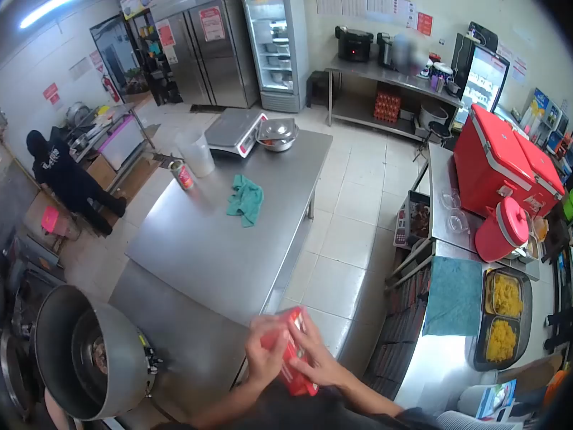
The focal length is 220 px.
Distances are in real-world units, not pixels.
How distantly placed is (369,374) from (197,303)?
3.209 feet

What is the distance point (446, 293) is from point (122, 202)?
9.624 feet

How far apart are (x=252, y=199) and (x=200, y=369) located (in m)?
0.72

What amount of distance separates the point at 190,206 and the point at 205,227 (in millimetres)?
147

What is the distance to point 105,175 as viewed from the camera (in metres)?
1.94

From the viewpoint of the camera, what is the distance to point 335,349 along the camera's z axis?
1.26m

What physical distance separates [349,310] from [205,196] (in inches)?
47.79

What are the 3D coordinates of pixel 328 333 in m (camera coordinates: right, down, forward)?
(0.293, 0.794, 1.311)

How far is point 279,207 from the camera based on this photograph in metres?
0.88

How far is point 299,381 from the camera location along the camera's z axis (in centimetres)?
33.6

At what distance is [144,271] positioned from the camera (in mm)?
768

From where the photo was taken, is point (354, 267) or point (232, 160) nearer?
point (232, 160)

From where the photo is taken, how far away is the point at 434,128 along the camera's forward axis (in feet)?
5.32

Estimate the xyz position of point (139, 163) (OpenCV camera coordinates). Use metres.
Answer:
(-1.946, -0.696, 2.403)

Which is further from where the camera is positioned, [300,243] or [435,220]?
[300,243]

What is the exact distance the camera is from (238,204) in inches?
34.42

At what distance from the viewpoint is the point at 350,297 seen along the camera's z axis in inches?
57.87

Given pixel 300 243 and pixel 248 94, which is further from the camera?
pixel 248 94

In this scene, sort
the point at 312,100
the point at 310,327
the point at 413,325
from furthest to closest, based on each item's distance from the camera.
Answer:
the point at 312,100 → the point at 413,325 → the point at 310,327

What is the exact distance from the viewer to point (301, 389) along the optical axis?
337mm

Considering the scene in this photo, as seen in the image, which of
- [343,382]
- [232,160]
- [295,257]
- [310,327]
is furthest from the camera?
[295,257]

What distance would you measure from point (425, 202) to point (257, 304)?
138.3cm

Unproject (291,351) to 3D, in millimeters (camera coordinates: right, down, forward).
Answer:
(13, 251, 349)
